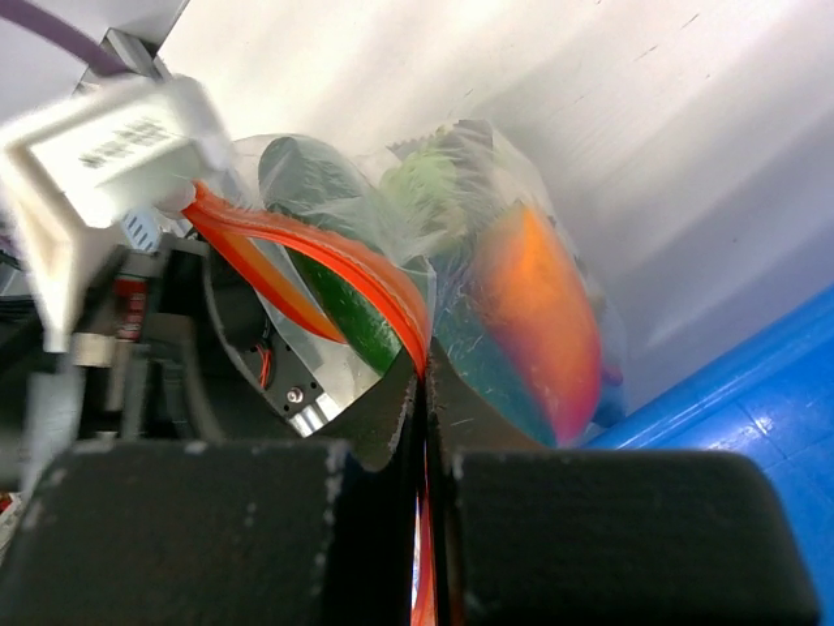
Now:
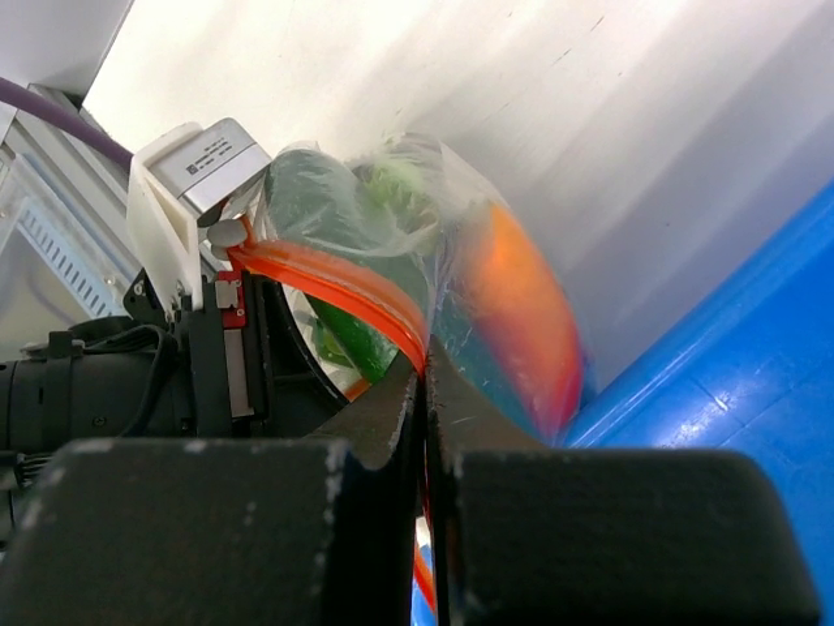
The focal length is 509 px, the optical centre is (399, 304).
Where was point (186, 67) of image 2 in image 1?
[261, 25]
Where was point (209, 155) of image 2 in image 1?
moved
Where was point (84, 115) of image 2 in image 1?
[156, 63]
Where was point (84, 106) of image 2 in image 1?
[158, 55]
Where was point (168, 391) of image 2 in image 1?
moved
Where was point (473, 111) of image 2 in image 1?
[546, 99]
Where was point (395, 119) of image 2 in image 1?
[464, 99]
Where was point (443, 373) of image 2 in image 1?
on the gripper
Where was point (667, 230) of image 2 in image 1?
[734, 246]
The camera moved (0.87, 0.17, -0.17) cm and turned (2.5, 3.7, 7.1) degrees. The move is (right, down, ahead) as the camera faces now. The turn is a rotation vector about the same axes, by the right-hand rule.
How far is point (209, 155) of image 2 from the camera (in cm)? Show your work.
In image 1: it moved, so can't triangulate
Depth ≈ 18.5 cm
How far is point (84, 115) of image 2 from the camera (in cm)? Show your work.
In image 1: (156, 63)
Lens distortion: small
Without the rotation = (156, 63) rotated by (-2.5, -3.7, -7.1) degrees = (92, 116)
Shift in x = 92 - 84 = 8 px, too small to triangulate
Depth ≈ 50.5 cm
